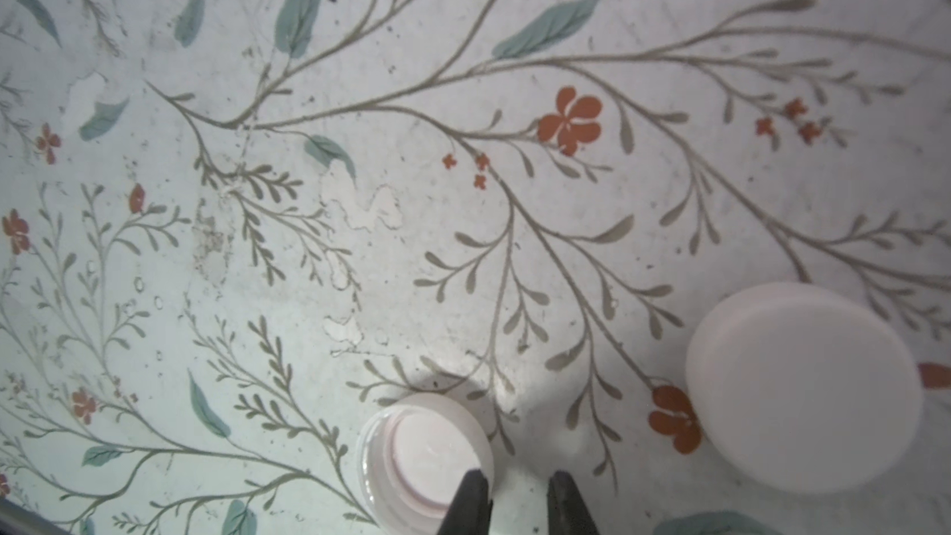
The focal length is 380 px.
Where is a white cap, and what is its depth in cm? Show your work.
Position in the image: (801, 372)
Endpoints: (756, 479), (847, 300)
Span in the image = √((847 - 756)² + (479 - 300)²) = 201 px
Real span ≈ 3.8 cm
Depth = focal length · real span / span in the image = 380 · 3.8 / 201 = 7.2 cm
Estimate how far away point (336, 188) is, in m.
0.12
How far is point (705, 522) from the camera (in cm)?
9.6
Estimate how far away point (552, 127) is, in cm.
9.6
